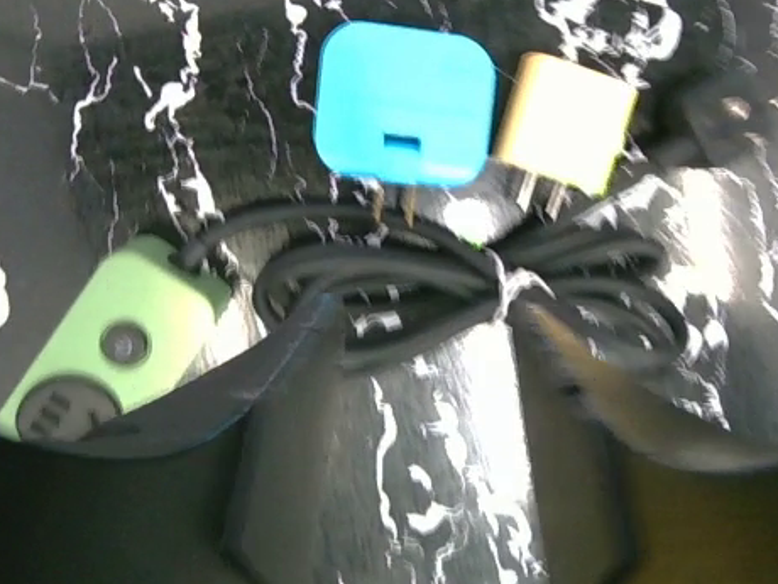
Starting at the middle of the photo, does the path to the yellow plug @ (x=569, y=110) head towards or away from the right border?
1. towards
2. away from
1
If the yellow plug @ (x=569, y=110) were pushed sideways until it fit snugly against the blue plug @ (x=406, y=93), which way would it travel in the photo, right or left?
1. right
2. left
2
